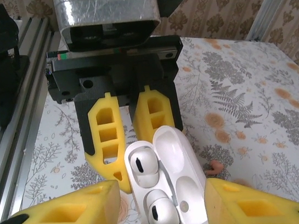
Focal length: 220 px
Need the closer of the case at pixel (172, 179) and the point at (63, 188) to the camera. the case at pixel (172, 179)
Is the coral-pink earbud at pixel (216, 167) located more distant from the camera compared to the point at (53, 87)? yes
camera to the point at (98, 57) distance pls 14.0 cm
